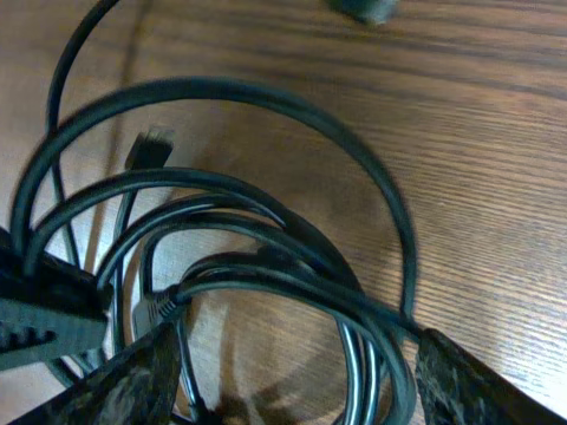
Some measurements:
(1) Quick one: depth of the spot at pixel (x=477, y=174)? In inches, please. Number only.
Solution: 5.5
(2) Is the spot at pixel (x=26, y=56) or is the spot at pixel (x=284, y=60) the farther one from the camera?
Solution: spot at pixel (x=26, y=56)
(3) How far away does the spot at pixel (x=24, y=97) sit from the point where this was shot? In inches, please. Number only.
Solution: 9.6
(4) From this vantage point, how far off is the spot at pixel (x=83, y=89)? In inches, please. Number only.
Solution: 8.7
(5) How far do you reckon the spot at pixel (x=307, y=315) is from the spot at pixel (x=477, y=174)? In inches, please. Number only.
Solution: 3.6
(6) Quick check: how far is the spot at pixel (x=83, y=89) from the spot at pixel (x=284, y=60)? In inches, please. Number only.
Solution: 4.9
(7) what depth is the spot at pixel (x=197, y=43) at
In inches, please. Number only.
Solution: 7.4
